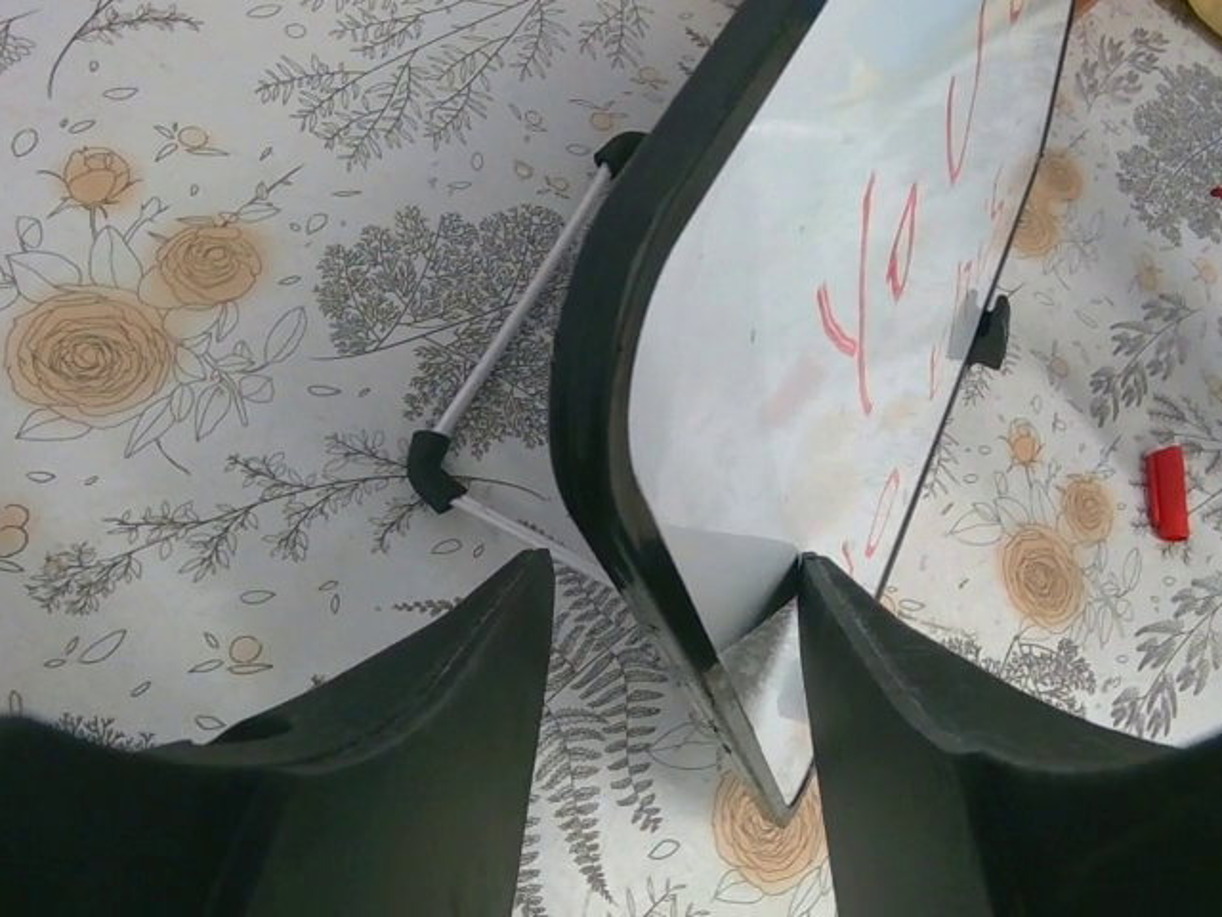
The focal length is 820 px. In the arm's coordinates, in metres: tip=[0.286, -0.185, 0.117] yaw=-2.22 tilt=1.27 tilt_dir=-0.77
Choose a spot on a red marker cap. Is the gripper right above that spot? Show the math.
Red marker cap: pixel (1165, 463)
Going straight down, the gripper lands at: (556, 655)
Error right in the image ≈ 0.257 m
Error up in the image ≈ 0.092 m
Image right, in the arm's axes = (cos(yaw), sin(yaw)) = (cos(-2.22), sin(-2.22)) = (-0.605, -0.797)
Image up, in the arm's axes = (-sin(yaw), cos(yaw)) = (0.797, -0.605)
Move = error right · image right + error up · image up = 0.257 · (-0.605, -0.797) + 0.092 · (0.797, -0.605) = (-0.082, -0.260) m
New position = tip + move = (0.286, -0.185) + (-0.082, -0.260) = (0.204, -0.445) m
Length of the move = √((-0.082)² + (-0.260)²) = 0.273 m
Lined up (within 0.02 m)? 0.273 ≥ 0.02, so no
